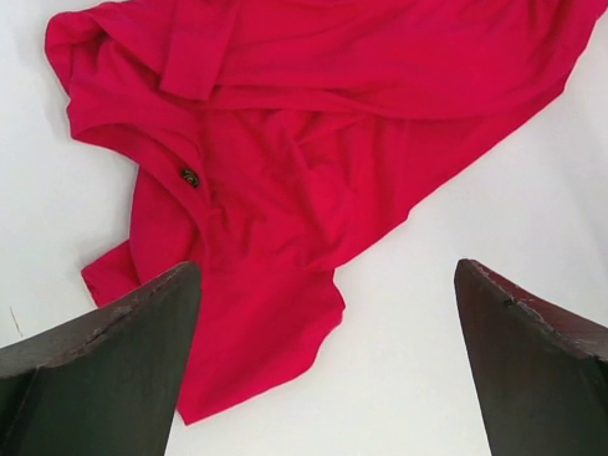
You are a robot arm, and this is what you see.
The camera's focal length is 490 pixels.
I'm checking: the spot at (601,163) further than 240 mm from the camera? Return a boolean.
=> True
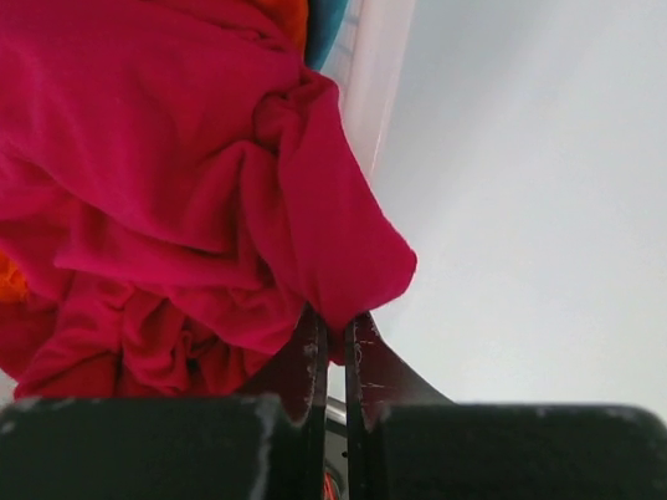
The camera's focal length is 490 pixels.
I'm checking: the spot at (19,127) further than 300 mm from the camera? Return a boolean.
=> False
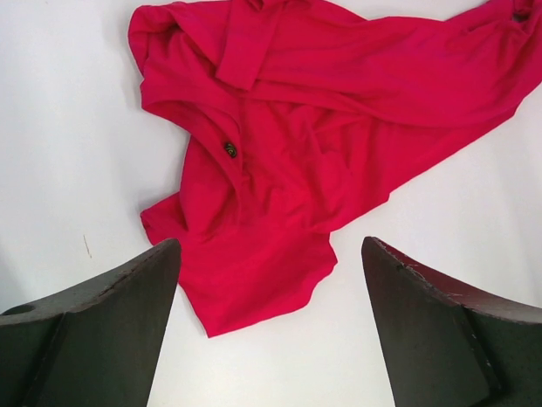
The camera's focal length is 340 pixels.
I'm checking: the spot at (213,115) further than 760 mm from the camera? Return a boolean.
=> False
